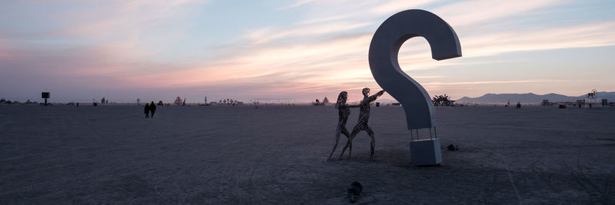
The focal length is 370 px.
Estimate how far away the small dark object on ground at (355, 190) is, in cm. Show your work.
Opposite edges: (355, 181), (355, 202)
Real span ~ 37.3 cm
Apparent span = 202 - 181 = 21 px
Depth = focal length * real span / apparent span = 370 * 37.3 / 21 = 657.2 cm
